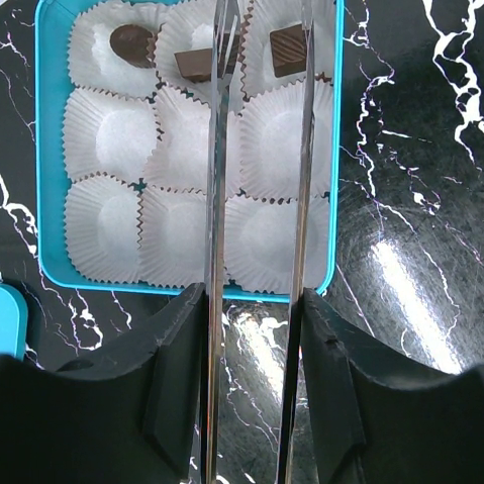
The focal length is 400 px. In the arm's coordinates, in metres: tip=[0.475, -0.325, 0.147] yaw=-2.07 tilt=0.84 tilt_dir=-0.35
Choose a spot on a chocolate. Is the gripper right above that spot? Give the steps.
Chocolate: at (130, 40)
Going straight down, the gripper lands at: (283, 270)
Error right in the image ≈ -0.105 m
Error up in the image ≈ 0.152 m
Image right, in the arm's axes = (cos(yaw), sin(yaw)) = (cos(-2.07), sin(-2.07)) = (-0.479, -0.878)
Image up, in the arm's axes = (-sin(yaw), cos(yaw)) = (0.878, -0.479)
Move = error right · image right + error up · image up = -0.105 · (-0.479, -0.878) + 0.152 · (0.878, -0.479) = (0.184, 0.019) m
Target = tip + move = (0.475, -0.325) + (0.184, 0.019) = (0.659, -0.306) m
Distance to move = √(0.184² + 0.019²) = 0.185 m
Lined up (within 0.02 m)? 0.185 ≥ 0.02, so no
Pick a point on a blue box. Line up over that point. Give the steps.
Blue box: at (50, 149)
Going straight down, the gripper lands at: (283, 270)
Error right in the image ≈ -0.153 m
Error up in the image ≈ 0.077 m
Image right, in the arm's axes = (cos(yaw), sin(yaw)) = (cos(-2.07), sin(-2.07)) = (-0.479, -0.878)
Image up, in the arm's axes = (-sin(yaw), cos(yaw)) = (0.878, -0.479)
Move = error right · image right + error up · image up = -0.153 · (-0.479, -0.878) + 0.077 · (0.878, -0.479) = (0.141, 0.097) m
Target = tip + move = (0.475, -0.325) + (0.141, 0.097) = (0.616, -0.228) m
Distance to move = √(0.141² + 0.097²) = 0.171 m
Lined up before moving (within 0.02 m)? 0.171 ≥ 0.02, so no
